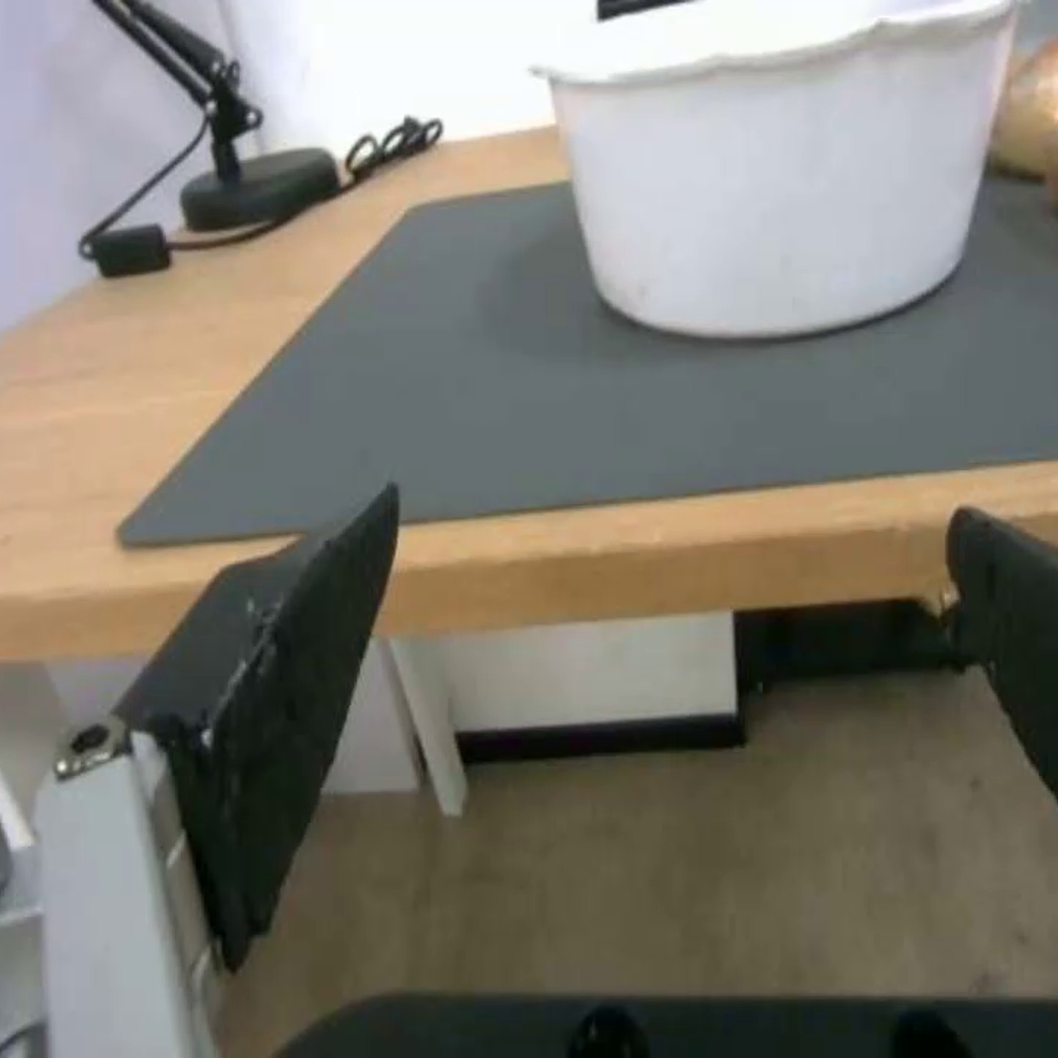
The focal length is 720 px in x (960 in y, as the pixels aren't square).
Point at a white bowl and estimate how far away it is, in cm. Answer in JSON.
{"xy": [775, 159], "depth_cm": 28.5}
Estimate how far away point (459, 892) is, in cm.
110.9
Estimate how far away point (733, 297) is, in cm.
32.2
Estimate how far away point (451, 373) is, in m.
0.36
